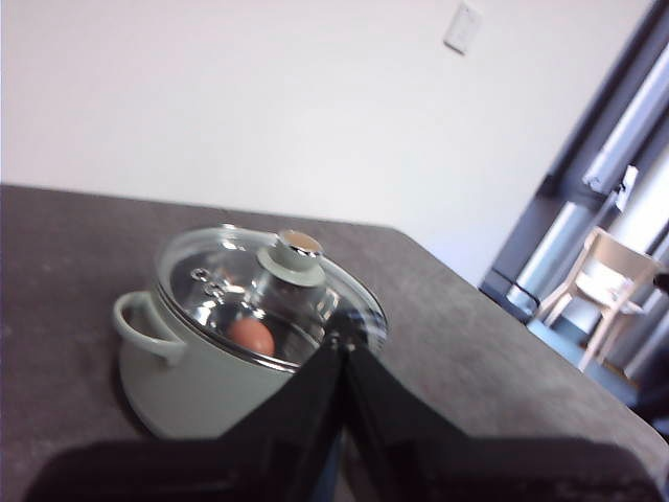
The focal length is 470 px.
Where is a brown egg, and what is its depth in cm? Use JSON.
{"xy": [249, 334], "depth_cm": 47.2}
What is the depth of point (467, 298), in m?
1.04
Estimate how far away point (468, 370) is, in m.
0.77
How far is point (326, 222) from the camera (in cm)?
109.7
